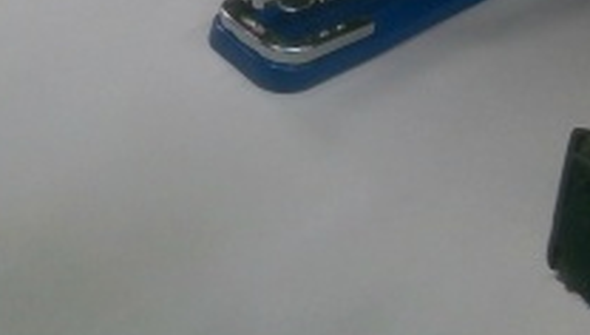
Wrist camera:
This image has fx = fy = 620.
(1) Compute the depth of the stapler located at (367, 12) in camera coordinates. It may not be in the frame, in which case answer 'skip'.
Solution: 0.257 meters.
